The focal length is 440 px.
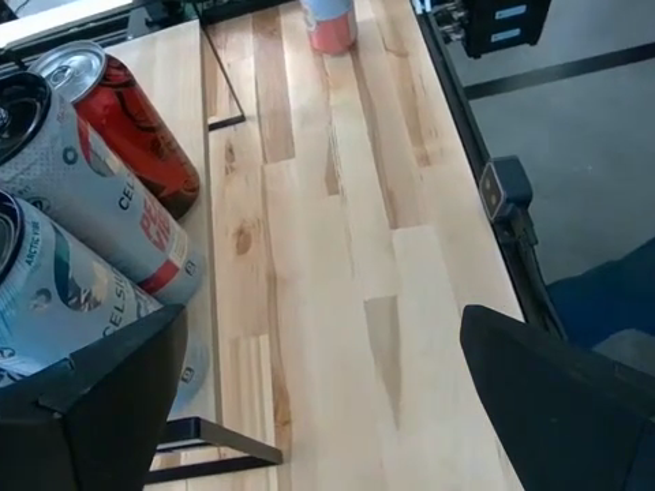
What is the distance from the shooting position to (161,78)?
0.41 m

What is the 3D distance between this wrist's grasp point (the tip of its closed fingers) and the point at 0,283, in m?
0.10

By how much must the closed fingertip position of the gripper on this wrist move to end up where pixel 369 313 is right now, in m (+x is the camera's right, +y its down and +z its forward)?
(0.037, 0.043, 0.309)

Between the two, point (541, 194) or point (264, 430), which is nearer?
point (264, 430)

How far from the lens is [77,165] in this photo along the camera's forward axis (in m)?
0.18

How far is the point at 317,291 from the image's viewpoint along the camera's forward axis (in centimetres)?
43.7

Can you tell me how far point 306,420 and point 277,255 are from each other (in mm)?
167

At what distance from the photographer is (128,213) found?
21.7cm

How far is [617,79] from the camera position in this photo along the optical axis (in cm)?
153.1

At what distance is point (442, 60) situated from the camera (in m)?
0.56

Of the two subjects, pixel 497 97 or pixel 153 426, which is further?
pixel 497 97

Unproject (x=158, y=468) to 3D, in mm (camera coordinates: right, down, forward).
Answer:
(-150, 199, 378)

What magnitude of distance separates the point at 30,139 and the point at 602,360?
19.1cm

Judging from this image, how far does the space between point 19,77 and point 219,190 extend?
33.9cm

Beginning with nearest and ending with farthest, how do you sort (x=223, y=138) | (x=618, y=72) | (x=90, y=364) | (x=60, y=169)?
(x=90, y=364), (x=60, y=169), (x=223, y=138), (x=618, y=72)

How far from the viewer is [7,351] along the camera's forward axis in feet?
0.46

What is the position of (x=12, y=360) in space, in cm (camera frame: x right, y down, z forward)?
(-11.2, 4.1, 14.6)

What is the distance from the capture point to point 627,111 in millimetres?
1467

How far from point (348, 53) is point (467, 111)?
18.2 cm

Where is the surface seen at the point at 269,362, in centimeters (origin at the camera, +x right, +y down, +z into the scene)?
(-5.5, 10.9, 41.0)

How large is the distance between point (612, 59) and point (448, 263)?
61.38 inches

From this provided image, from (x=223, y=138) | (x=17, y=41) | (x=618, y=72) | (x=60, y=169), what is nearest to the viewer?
(x=60, y=169)

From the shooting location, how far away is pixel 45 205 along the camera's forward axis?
0.581 feet

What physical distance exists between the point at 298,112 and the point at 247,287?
24.0cm

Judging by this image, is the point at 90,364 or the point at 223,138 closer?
the point at 90,364

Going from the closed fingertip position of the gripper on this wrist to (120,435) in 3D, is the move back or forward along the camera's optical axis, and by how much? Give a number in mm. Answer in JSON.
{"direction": "back", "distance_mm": 39}

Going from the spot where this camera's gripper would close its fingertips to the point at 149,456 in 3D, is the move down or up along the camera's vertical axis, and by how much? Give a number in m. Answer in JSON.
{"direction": "down", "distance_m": 0.022}
